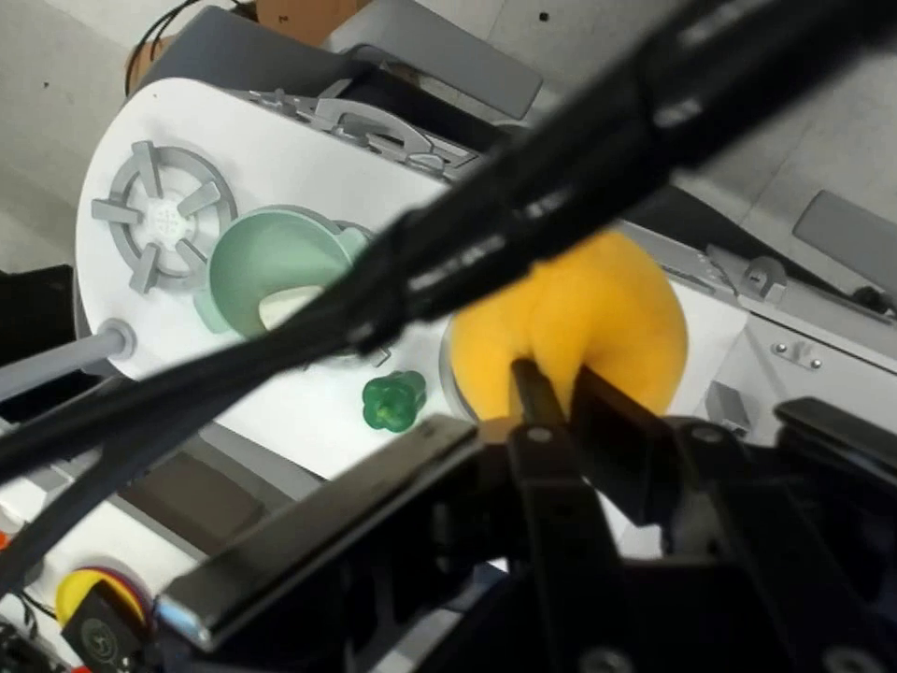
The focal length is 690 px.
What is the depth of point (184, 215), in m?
0.60
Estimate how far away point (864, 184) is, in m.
1.26
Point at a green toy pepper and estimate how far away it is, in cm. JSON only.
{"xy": [392, 393], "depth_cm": 55.2}
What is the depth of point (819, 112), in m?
1.25
